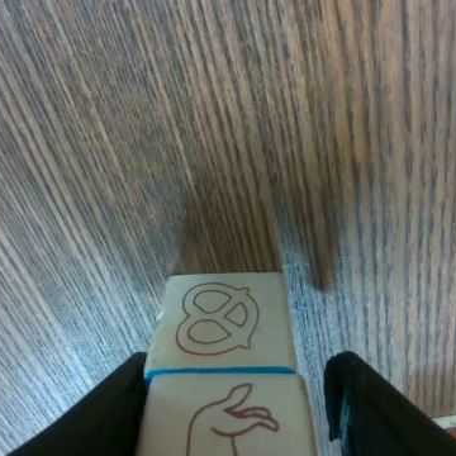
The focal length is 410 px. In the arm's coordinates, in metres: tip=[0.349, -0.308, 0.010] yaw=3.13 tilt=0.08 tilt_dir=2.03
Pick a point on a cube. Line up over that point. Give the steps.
Cube: pixel (217, 413)
Spot straight below the gripper: (242, 316)
Offset right in the picture ~ -0.005 m
Offset up in the picture ~ 0.016 m (measured in the arm's xy plane; from this camera angle, the point appears below the landing spot)
Picture right, in the arm's axes = (cos(yaw), sin(yaw)) = (cos(3.13), sin(3.13)) = (-1.000, 0.012)
Picture up, in the arm's axes = (-sin(yaw), cos(yaw)) = (-0.012, -1.000)
Move = offset right * picture right + offset up * picture up = -0.005 * (-1.000, 0.012) + 0.016 * (-0.012, -1.000) = (0.005, -0.016) m
Goal = tip + move = (0.349, -0.308) + (0.005, -0.016) = (0.354, -0.324) m
Distance to move = sqrt(0.005**2 + (-0.016)**2) = 0.017 m
Lined up before moving (within 0.02 m)? 0.017 < 0.02, so yes
